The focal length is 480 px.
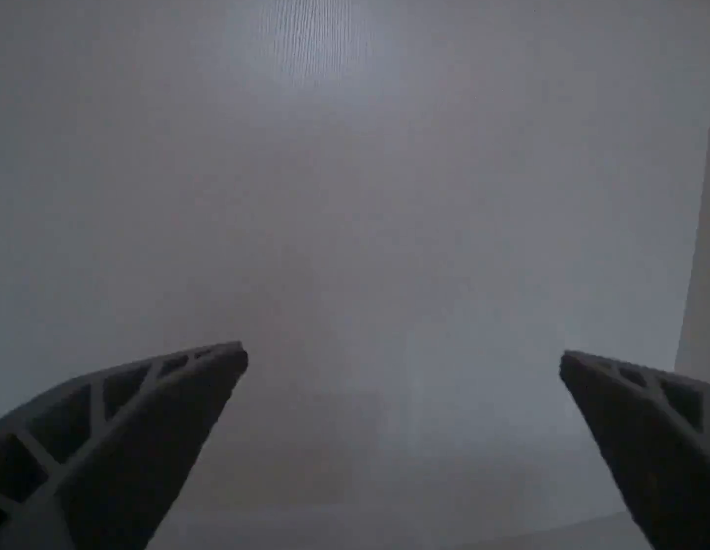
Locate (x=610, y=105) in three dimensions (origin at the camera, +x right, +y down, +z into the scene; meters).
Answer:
(0.342, -0.224, 0.583)

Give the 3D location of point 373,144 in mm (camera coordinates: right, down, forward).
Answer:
(20, -149, 544)

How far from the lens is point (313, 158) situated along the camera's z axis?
1.761 ft

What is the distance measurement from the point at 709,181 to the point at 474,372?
456mm

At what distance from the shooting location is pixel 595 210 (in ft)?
2.020

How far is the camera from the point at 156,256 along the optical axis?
1.754 ft

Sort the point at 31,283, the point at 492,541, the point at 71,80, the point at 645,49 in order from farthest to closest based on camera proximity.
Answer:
the point at 492,541
the point at 645,49
the point at 31,283
the point at 71,80

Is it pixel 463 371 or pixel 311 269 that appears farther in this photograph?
pixel 463 371

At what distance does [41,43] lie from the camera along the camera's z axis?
460mm

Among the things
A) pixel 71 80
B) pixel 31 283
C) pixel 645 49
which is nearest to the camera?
pixel 71 80

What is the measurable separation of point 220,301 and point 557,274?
0.435 meters

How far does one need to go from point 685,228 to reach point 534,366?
31.5 cm

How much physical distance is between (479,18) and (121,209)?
1.529 ft

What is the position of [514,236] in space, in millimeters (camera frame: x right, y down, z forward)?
(207, -47, 603)

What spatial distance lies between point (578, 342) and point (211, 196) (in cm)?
52.8

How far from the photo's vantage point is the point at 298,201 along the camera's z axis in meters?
0.546

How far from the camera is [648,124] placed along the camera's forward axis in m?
0.599

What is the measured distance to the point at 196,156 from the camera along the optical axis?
51.6 cm

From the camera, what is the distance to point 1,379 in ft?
1.759

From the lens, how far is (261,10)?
1.601 ft

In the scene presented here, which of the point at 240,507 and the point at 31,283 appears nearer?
the point at 31,283

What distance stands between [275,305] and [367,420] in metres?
0.194

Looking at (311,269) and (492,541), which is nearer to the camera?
(311,269)
